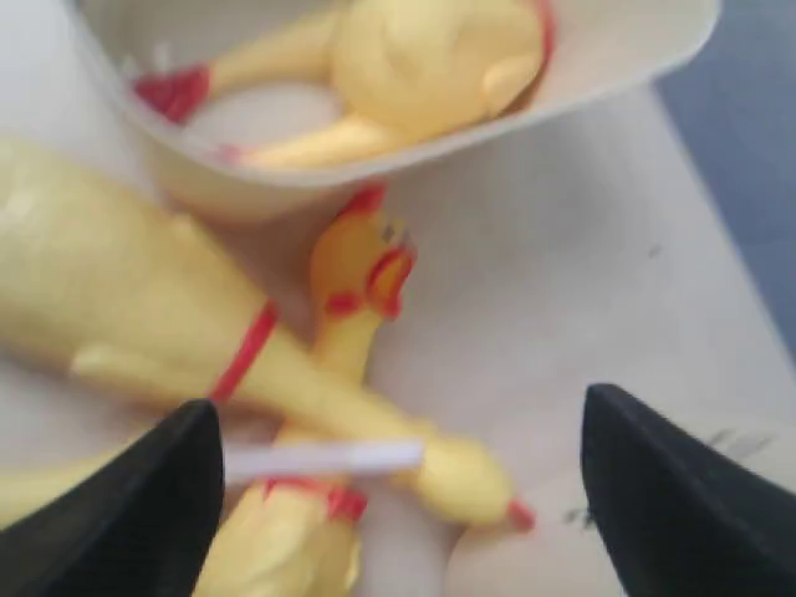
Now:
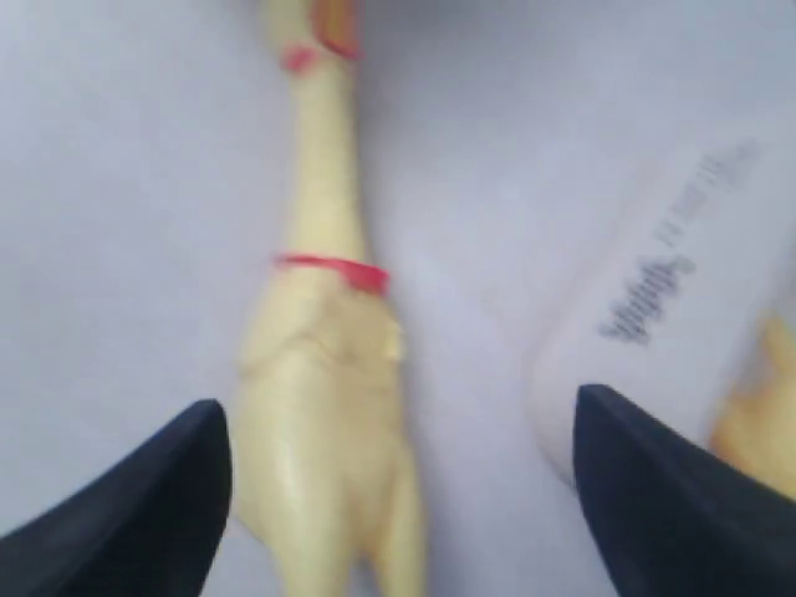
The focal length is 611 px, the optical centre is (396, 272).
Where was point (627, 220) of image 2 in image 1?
hidden
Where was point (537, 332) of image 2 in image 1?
out of view
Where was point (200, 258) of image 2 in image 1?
hidden
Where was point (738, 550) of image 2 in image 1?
on the gripper
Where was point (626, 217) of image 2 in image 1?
hidden
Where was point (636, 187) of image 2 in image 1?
hidden
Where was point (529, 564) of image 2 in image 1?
out of view
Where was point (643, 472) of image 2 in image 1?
on the gripper
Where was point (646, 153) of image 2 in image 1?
hidden
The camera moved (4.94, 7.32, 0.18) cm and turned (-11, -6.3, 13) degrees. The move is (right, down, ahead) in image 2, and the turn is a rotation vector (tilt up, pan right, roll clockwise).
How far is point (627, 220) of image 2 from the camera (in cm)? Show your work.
Match in image 1: hidden, so can't triangulate
Depth by eye ≈ 36.1 cm
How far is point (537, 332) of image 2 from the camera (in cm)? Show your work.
Match in image 1: out of view, so can't triangulate
Depth by eye ≈ 35.1 cm
